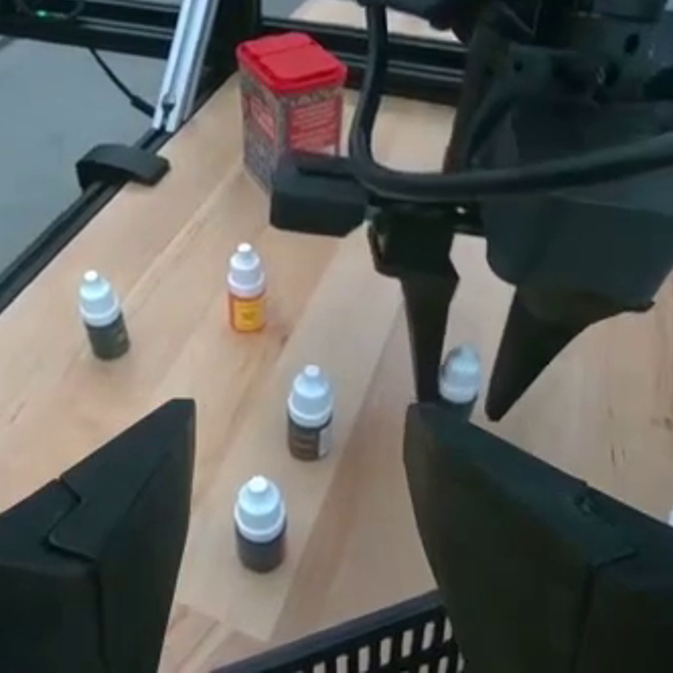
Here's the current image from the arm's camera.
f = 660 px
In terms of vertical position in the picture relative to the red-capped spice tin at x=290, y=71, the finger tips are further down.
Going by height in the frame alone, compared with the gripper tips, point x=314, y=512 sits lower.
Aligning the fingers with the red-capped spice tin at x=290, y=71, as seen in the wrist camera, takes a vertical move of 5cm up.
